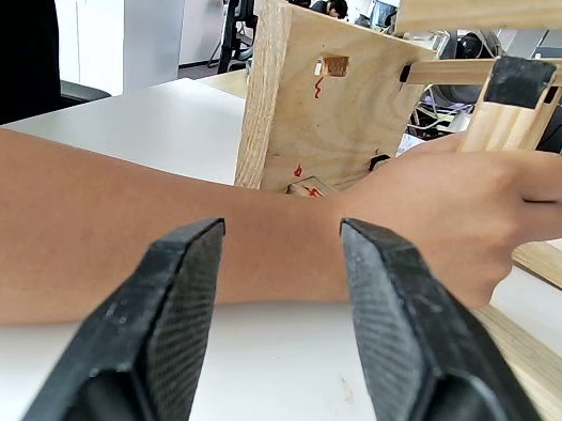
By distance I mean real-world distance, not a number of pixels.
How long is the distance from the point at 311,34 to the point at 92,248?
168 mm

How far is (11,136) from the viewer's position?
0.133m

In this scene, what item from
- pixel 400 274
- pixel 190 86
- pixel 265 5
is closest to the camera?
pixel 400 274

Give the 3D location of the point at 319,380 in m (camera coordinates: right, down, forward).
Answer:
(0.019, 0.085, 0.159)

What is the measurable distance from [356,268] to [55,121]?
0.363 meters

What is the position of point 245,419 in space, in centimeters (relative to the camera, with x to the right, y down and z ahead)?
(-1.5, 8.9, 13.6)

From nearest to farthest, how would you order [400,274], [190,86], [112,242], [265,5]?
[400,274], [112,242], [265,5], [190,86]

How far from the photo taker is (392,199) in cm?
15.6

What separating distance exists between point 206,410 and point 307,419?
4.4cm

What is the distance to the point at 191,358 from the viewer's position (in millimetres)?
73

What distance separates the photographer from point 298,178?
0.259 m

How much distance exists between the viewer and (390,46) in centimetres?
25.3

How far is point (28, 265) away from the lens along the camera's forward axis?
12.5cm

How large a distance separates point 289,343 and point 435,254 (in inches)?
3.44

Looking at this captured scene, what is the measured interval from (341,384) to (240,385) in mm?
51

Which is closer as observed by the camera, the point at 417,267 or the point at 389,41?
the point at 417,267

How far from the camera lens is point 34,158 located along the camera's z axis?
131mm

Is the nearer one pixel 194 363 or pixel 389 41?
pixel 194 363

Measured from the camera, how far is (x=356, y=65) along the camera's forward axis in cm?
23.9

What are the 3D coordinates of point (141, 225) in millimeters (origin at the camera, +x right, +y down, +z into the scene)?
(-59, 7, 138)

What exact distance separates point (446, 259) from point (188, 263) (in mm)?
130

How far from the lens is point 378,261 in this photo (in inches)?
2.66

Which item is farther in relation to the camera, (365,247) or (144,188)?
(144,188)
